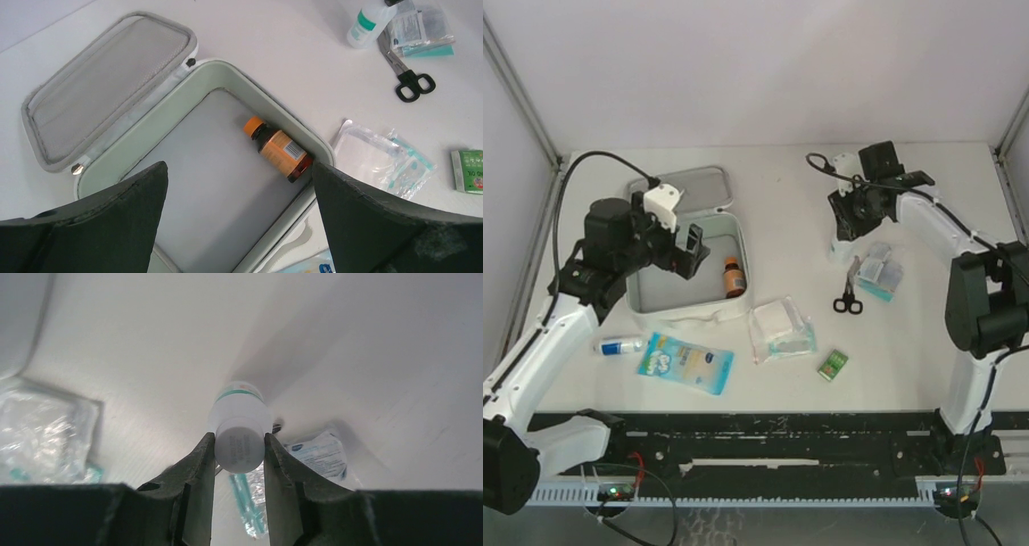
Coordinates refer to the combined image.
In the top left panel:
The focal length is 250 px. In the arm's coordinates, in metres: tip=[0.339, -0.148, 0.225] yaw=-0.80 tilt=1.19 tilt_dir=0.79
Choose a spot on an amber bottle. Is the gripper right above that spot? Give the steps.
Amber bottle: pixel (279, 149)
Spot straight below the gripper: (249, 194)
Offset right in the image ≈ 0.041 m
Offset up in the image ≈ 0.052 m
Image right, in the arm's axes = (cos(yaw), sin(yaw)) = (cos(-0.80), sin(-0.80)) = (0.697, -0.717)
Image up, in the arm's axes = (-sin(yaw), cos(yaw)) = (0.717, 0.697)
Move = offset right * image right + offset up * image up = 0.041 * (0.697, -0.717) + 0.052 * (0.717, 0.697) = (0.066, 0.007) m
New position = tip + move = (0.339, -0.148) + (0.066, 0.007) = (0.405, -0.141) m
Distance to move = sqrt(0.066^2 + 0.007^2) = 0.066 m
Lined up (within 0.02 m)? 0.066 >= 0.02, so no
